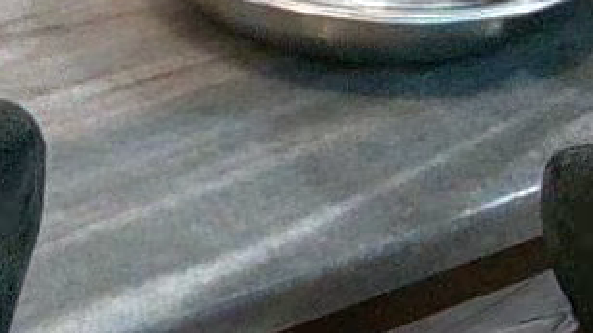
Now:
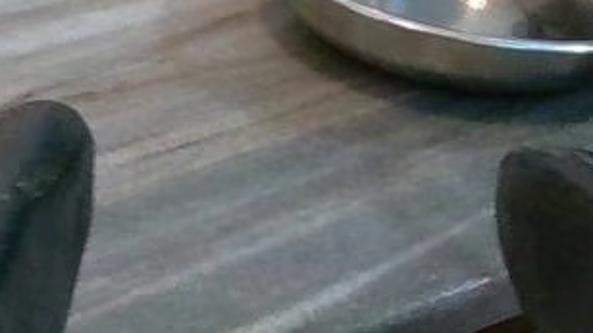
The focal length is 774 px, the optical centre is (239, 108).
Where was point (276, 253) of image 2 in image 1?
[243, 186]
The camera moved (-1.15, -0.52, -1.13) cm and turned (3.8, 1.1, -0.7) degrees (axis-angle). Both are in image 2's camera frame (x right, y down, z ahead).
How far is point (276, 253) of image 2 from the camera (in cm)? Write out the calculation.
Same point in image 1: (243, 186)
Lens distortion: small
Corrected for the turn = (243, 186) rotated by (-3.8, -1.1, 0.7) degrees = (227, 238)
Shift in x = 227 - 276 = -49 px
Pixels from centre = 227 - 239 = -12 px
Depth = (focal length × move right - pixels from centre × move ahead) / shift = (774 × (-1.15) - (-12) × (-1.13)) / (-49) = (-890.1 - 13.56) / (-49) = -903.66 / (-49) = 18.4 cm
